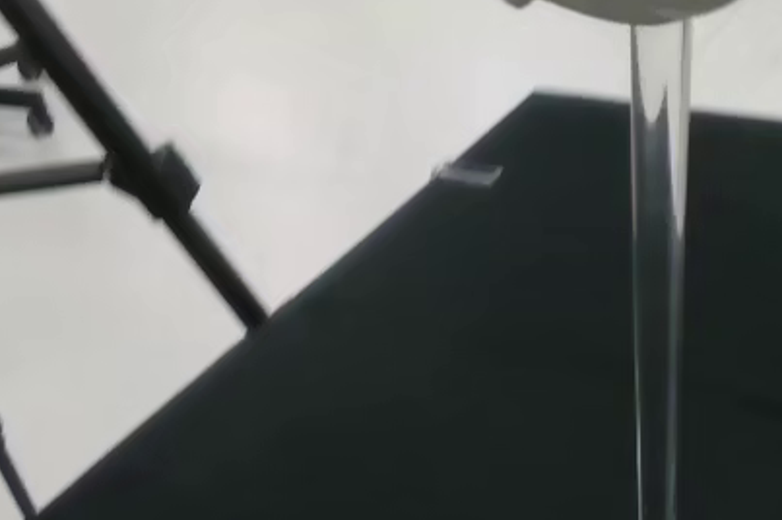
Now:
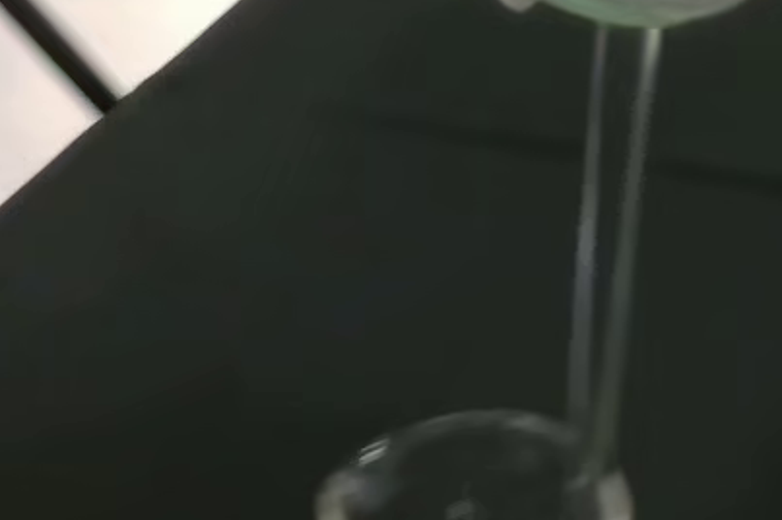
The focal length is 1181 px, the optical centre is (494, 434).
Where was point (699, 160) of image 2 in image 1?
[777, 397]
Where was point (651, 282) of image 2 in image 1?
[735, 507]
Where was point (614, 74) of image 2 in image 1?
[700, 315]
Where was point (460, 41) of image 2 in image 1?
[564, 278]
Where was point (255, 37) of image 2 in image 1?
[383, 266]
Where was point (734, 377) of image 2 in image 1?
out of view
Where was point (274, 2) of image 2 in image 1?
[400, 235]
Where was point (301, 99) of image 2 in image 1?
[424, 324]
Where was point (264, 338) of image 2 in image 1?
out of view
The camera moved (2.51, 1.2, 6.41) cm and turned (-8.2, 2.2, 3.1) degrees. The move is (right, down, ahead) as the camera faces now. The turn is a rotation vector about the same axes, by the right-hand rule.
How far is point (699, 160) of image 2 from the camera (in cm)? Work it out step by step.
Same point in image 1: (777, 397)
Lens distortion: small
Without the rotation = (777, 397) rotated by (8.2, -2.2, -3.1) degrees = (726, 213)
Parallax in y = 213 − 160 = 53 px
Pixels from centre = 213 − 434 = -221 px
Depth = (focal length × move down − pixels from centre × move ahead) / parallax = (1181 × 1.2 − (-221) × 6.41) / 53 = (1417.2 − (-1416.61)) / 53 = 2833.81 / 53 = 53.5 cm
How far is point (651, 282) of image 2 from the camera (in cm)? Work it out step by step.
Same point in image 1: (735, 507)
Lens distortion: small
Without the rotation = (735, 507) rotated by (8.2, -2.2, -3.1) degrees = (688, 326)
Parallax in y = 326 − 282 = 44 px
Pixels from centre = 326 − 434 = -108 px
Depth = (focal length × move down − pixels from centre × move ahead) / parallax = (1181 × 1.2 − (-108) × 6.41) / 44 = (1417.2 − (-692.28)) / 44 = 2109.48 / 44 = 47.9 cm
